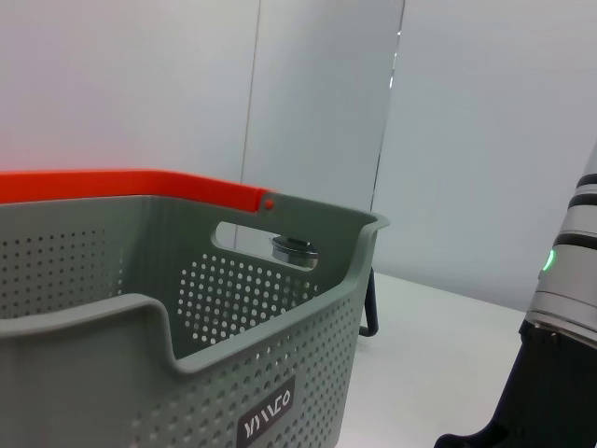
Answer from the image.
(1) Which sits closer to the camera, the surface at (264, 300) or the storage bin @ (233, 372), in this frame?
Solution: the storage bin @ (233, 372)
